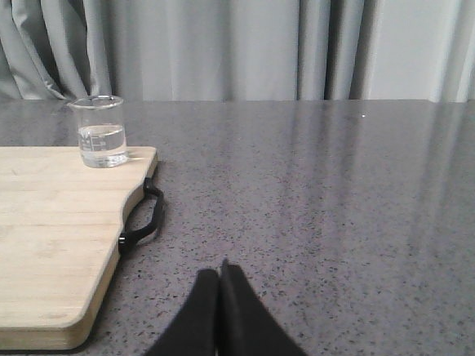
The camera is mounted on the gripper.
Please find the distance between the black handle @ <128, 238> and the gripper's fingertips. Use a full sentence.
Answer:
The distance separating the black handle @ <128, 238> from the fingertips is 0.175 metres.
Give the horizontal offset in the image from the fingertips to the wooden board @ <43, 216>. Use a full sentence.
Answer:
The horizontal offset in the image from the tool tip to the wooden board is 0.131 metres left.
What's the depth to the wooden board? Use a full sentence.
Answer:
Relative to the camera, the wooden board sits at a depth of 0.298 metres.
